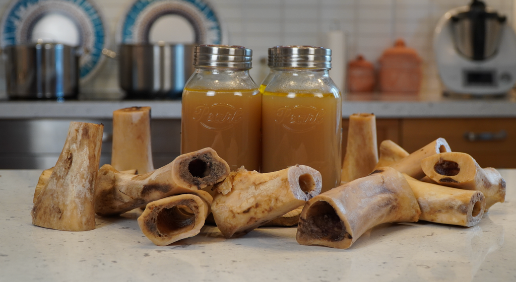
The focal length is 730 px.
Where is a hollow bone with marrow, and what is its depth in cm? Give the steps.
Location: (157, 182)
Edge pixels: (95, 198), (227, 163)
Size in the image = sqrt((227 - 95)^2 + (198 - 163)^2) = 137 px
Actual size ≈ 16.4 cm
Distance from the camera = focal length * actual size / size in the image = 730 * 16.4 / 137 = 87.4 cm
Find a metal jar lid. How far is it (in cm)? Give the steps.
Location: (302, 57)
Edge pixels: (273, 56), (330, 58)
Size in the image = sqrt((330 - 273)^2 + (58 - 56)^2) = 57 px
Actual size ≈ 7.6 cm
Distance from the camera = focal length * actual size / size in the image = 730 * 7.6 / 57 = 97.3 cm
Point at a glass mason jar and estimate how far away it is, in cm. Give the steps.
Location: (303, 114)
Edge pixels: (298, 46), (323, 191)
Size in the image = sqrt((323 - 298)^2 + (191 - 46)^2) = 147 px
Actual size ≈ 19.9 cm
Distance from the camera = focal length * actual size / size in the image = 730 * 19.9 / 147 = 98.8 cm
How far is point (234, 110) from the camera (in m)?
0.98
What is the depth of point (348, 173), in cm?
112.7
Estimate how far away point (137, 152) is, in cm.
106.9
